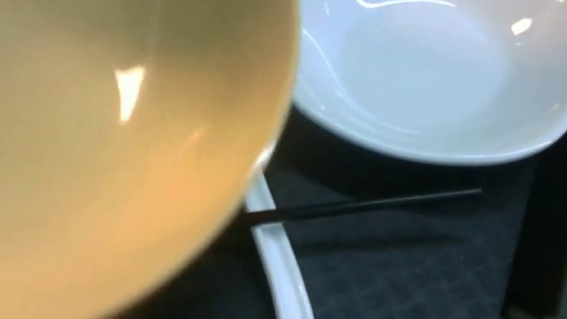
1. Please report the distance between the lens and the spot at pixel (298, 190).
12.3in.
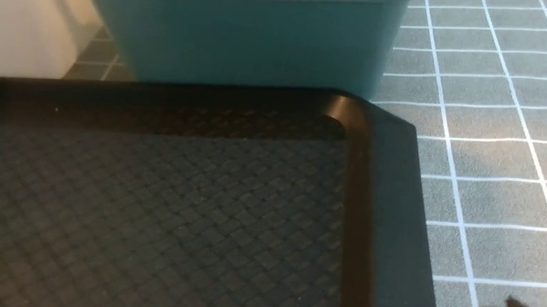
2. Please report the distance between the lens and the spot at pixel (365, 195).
12.7in.
